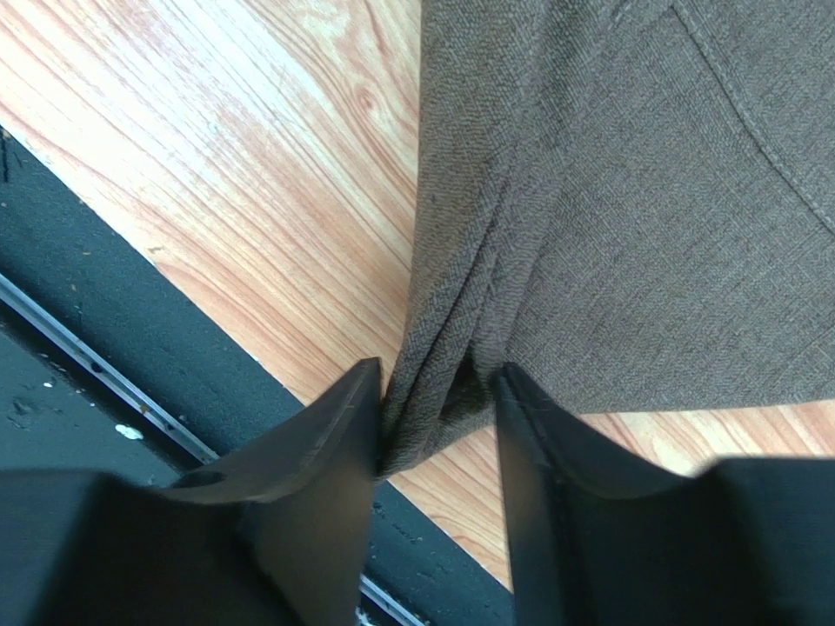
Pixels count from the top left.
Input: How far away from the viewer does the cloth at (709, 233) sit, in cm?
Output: 17.3
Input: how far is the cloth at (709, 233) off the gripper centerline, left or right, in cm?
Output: right by 8.5
